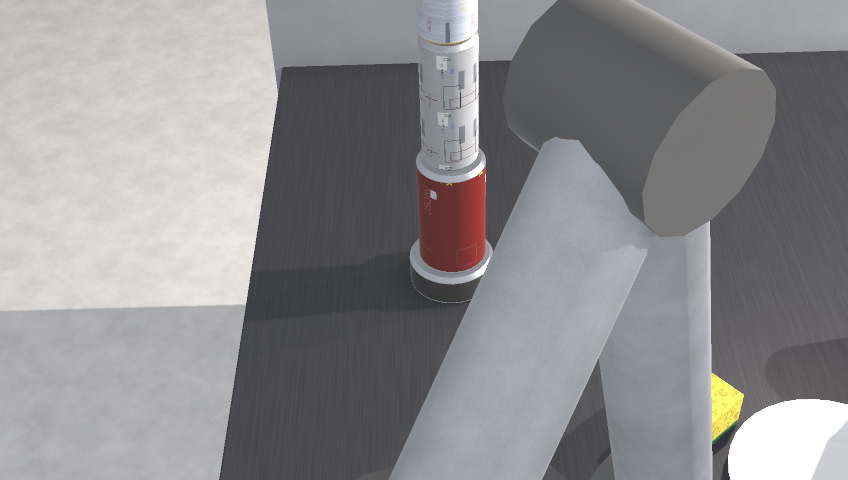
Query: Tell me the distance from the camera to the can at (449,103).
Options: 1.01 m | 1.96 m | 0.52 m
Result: 1.01 m
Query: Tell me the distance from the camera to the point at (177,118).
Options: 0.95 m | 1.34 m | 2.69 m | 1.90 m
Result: 2.69 m
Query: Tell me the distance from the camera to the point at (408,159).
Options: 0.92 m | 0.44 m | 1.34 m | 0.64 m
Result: 1.34 m
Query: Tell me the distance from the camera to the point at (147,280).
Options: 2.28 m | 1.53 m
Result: 2.28 m
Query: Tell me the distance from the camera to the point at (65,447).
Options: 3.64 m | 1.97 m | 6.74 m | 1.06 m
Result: 1.97 m
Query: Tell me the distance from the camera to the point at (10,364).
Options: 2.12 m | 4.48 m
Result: 2.12 m
